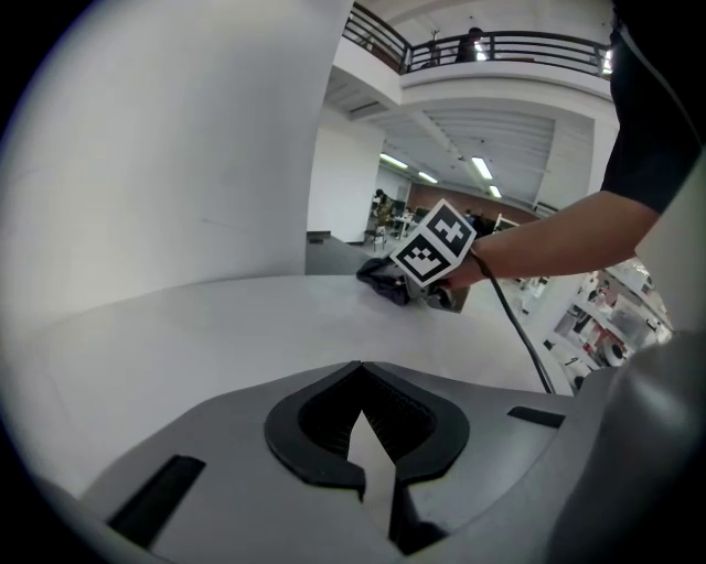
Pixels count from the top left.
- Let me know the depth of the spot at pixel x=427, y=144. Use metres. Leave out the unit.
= 3.02
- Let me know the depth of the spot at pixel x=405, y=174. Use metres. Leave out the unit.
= 4.30
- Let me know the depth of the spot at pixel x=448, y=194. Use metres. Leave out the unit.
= 4.33
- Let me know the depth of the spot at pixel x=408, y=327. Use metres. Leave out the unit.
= 0.26
